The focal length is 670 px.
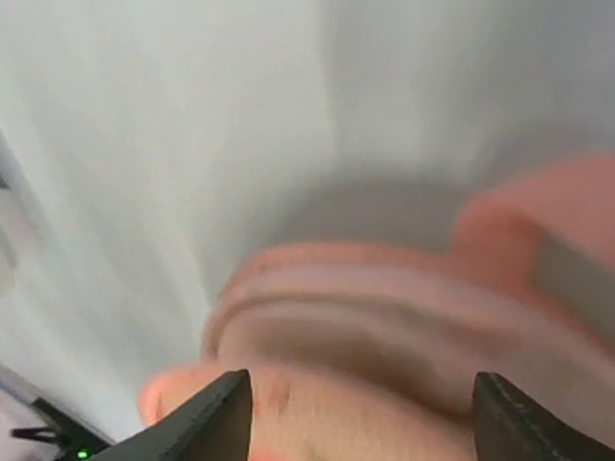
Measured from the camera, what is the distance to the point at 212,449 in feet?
0.359

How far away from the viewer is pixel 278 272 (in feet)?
0.609

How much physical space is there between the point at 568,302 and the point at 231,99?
0.394 ft

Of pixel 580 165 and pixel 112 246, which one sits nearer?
pixel 580 165

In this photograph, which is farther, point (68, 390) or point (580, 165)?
point (68, 390)

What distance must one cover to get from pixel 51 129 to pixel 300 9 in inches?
6.77

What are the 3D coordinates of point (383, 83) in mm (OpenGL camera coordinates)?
(19, 37, -173)

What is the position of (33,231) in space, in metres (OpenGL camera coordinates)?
(-0.159, -0.001, -0.397)

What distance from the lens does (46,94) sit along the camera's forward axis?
29.0 cm

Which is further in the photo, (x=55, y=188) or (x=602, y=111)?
(x=55, y=188)

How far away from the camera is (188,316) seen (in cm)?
33.8

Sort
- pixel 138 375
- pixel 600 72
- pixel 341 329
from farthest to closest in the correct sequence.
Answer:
pixel 138 375 → pixel 341 329 → pixel 600 72

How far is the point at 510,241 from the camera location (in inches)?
6.28

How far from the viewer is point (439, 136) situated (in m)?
0.170

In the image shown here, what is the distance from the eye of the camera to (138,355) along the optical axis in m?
0.420

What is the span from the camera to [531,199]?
0.151 m

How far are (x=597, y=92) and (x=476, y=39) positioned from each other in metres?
0.029

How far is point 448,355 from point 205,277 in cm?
16.2

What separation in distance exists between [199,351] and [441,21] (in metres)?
0.252

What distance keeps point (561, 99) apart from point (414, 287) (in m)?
0.054

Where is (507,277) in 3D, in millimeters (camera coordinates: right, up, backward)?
(49, -11, -161)

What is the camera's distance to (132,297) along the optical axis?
368 mm

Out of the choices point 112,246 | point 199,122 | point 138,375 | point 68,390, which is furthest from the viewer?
point 68,390
